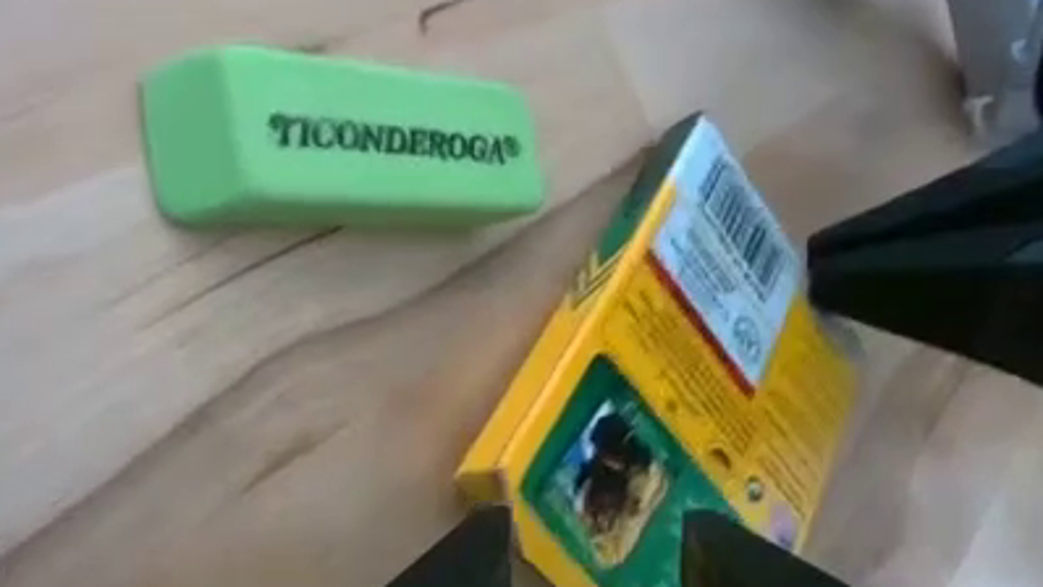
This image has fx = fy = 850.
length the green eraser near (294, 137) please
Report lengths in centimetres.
5.9 cm
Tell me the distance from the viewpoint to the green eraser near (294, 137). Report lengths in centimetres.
11.1 cm
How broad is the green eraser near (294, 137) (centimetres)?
2.2 cm
